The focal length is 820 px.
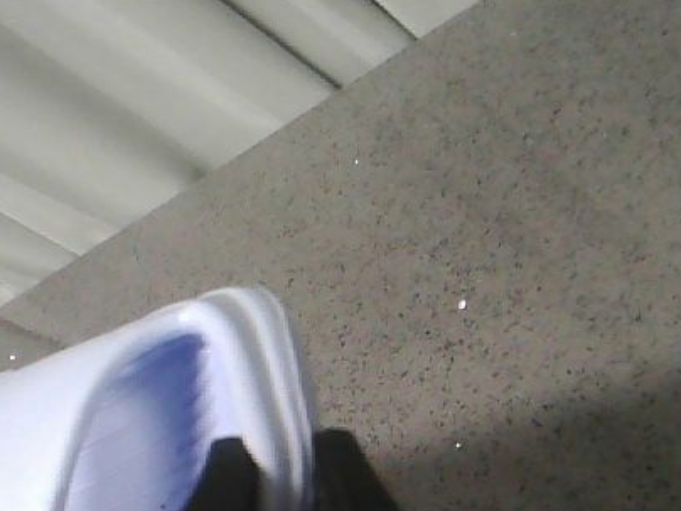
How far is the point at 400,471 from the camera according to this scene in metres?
0.405

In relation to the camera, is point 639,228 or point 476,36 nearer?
point 639,228

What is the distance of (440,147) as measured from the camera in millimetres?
502

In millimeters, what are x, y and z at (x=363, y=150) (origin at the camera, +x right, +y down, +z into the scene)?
(15, -71, 561)

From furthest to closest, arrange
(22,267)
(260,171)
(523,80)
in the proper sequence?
1. (22,267)
2. (260,171)
3. (523,80)

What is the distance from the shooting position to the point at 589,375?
35.7 centimetres

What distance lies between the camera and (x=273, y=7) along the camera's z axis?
576 mm

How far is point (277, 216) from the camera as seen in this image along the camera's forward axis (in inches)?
23.59

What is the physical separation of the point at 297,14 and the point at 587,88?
0.224m

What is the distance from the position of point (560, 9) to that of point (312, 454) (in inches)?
17.07

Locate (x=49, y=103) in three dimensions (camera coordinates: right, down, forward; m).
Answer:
(-0.239, -0.125, 0.669)

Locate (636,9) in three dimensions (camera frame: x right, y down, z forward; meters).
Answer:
(0.152, -0.127, 0.443)

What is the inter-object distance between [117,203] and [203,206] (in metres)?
0.111

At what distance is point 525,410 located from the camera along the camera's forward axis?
0.371 m

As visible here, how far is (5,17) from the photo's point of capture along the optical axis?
2.034 ft

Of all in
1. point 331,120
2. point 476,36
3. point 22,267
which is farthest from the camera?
point 22,267

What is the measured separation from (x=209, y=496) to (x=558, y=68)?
0.412 metres

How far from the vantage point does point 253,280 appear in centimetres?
58.1

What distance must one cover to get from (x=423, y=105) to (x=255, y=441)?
17.69 inches

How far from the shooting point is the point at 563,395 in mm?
361

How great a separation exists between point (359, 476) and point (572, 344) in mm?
289

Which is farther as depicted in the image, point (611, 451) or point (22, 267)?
point (22, 267)

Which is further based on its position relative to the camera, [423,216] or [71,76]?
[71,76]
